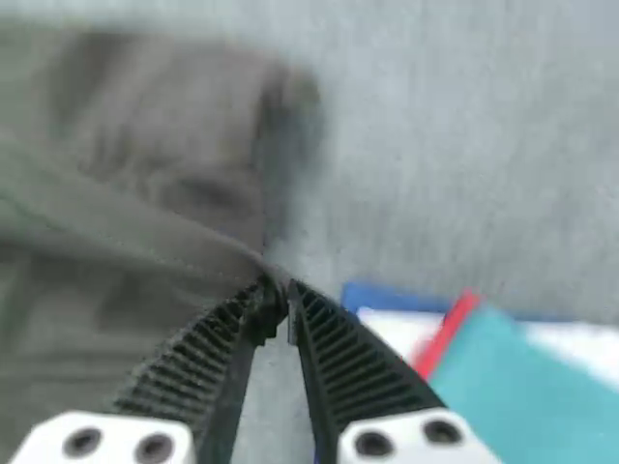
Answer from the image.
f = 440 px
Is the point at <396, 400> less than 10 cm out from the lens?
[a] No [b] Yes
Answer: [b] Yes
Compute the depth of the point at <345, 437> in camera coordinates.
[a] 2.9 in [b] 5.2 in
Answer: [a] 2.9 in
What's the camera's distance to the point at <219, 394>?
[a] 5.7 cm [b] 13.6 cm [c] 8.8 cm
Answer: [c] 8.8 cm
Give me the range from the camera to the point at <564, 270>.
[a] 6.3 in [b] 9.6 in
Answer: [b] 9.6 in
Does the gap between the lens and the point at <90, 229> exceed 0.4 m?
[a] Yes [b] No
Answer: [b] No
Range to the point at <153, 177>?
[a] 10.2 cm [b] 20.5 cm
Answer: [b] 20.5 cm
